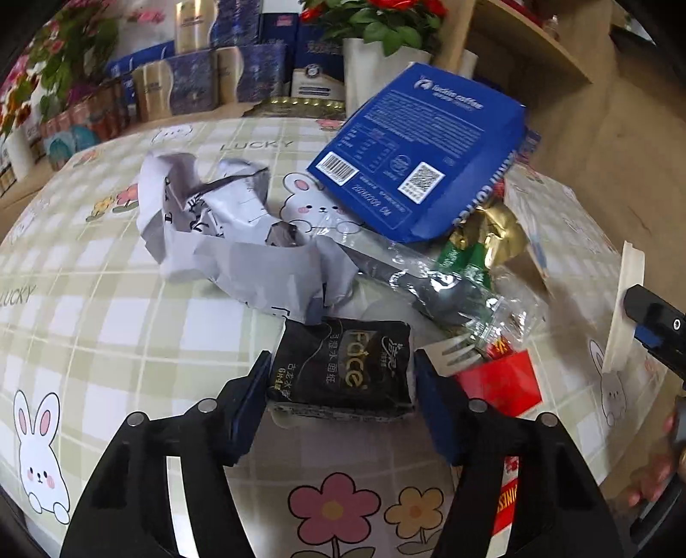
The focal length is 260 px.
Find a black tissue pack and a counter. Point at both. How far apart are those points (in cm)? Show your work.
Black tissue pack: pixel (341, 369), depth ≈ 10.7 cm
Counter: pixel (129, 344), depth ≈ 11.7 cm
Difference across the image ≈ 12.6 cm
Depth difference = 11.7 - 10.7 = 1.0 cm
Straight-line distance = sqrt(difference across the image^2 + depth difference^2) = sqrt(12.6^2 + 1.0^2) = 12.6 cm
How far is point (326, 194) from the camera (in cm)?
23.0
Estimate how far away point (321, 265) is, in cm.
12.2
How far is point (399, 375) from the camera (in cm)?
10.5
